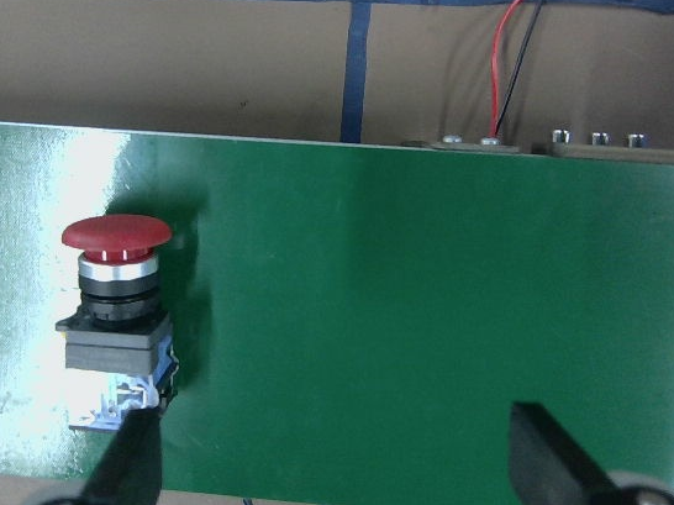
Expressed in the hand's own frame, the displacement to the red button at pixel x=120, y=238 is 71 millimeters left, 43 millimeters up and 46 millimeters forward.
